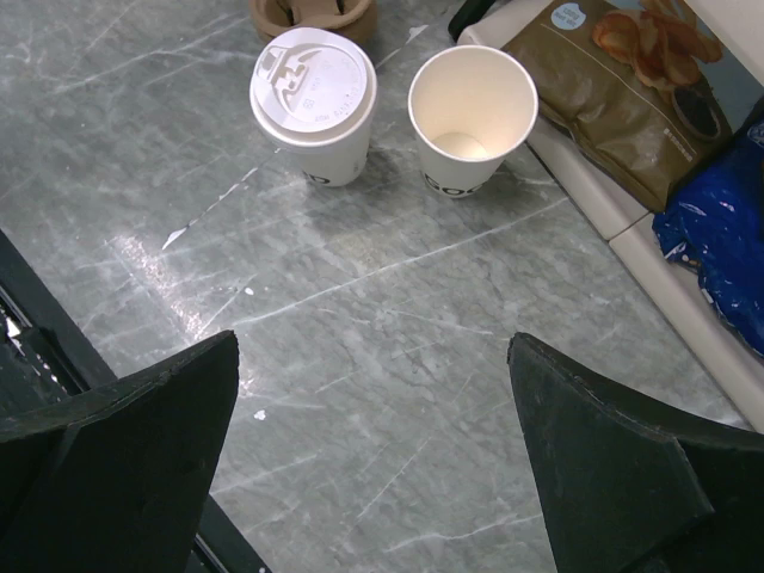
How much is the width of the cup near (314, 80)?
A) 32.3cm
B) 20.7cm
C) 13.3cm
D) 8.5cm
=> D
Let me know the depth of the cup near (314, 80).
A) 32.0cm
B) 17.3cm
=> A
